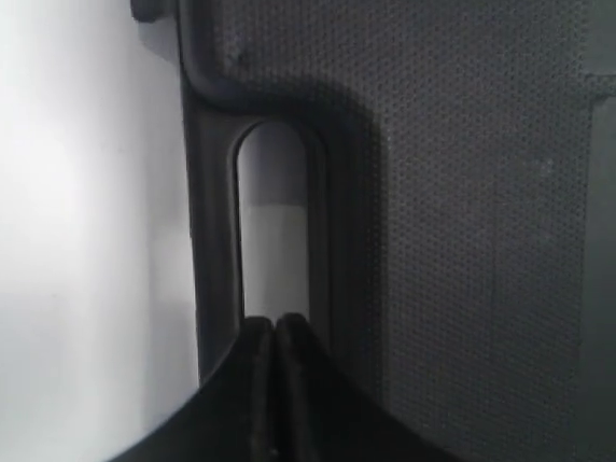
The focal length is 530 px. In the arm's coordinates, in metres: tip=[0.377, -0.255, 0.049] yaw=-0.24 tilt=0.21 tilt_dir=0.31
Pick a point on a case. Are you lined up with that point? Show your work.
Case: at (465, 215)
Where the gripper would land: (249, 306)
Error right in the picture ≈ 0.056 m
Error up in the picture ≈ 0.030 m
Picture right, in the arm's axes = (cos(yaw), sin(yaw)) = (cos(-0.24), sin(-0.24)) = (0.971, -0.238)
Picture up, in the arm's axes = (-sin(yaw), cos(yaw)) = (0.238, 0.971)
Move = error right × picture right + error up × picture up = 0.056 × (0.971, -0.238) + 0.030 × (0.238, 0.971) = (0.062, 0.016) m
Target = tip + move = (0.377, -0.255) + (0.062, 0.016) = (0.439, -0.239) m
Distance to move = √(0.062² + 0.016²) = 0.064 m
Lined up (within 0.02 m)? 0.064 ≥ 0.02, so no
